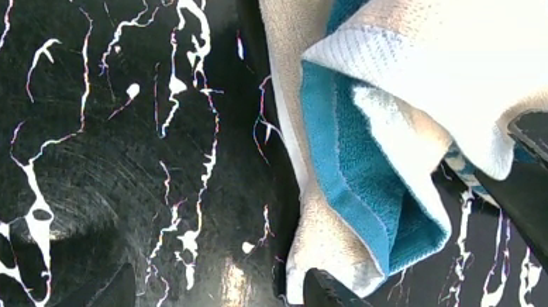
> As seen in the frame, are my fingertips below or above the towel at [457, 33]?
Below
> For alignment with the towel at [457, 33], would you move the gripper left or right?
Right
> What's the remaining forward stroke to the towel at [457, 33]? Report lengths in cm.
9 centimeters
